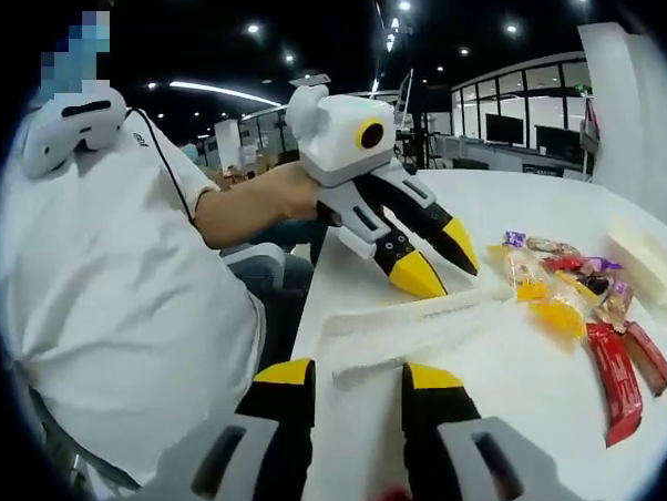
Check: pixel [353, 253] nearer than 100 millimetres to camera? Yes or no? No.
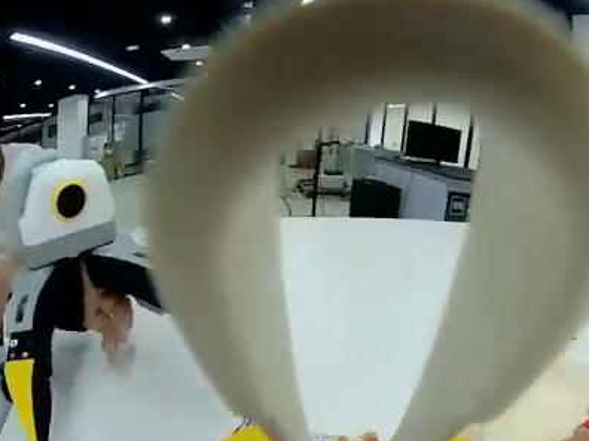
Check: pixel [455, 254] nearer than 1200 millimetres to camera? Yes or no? Yes.
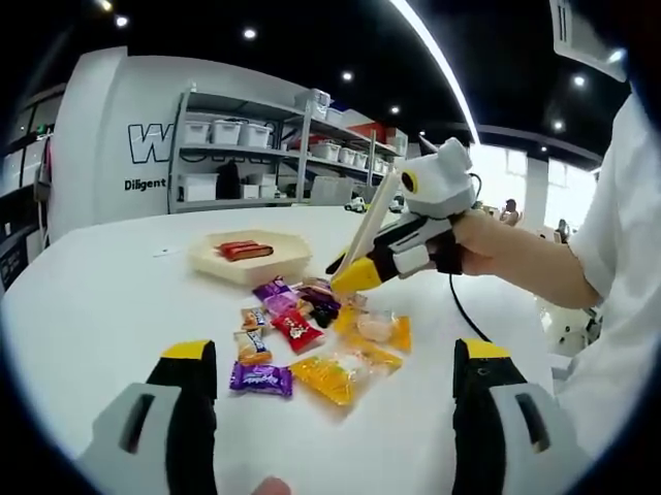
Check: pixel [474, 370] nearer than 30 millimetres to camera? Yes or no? No.
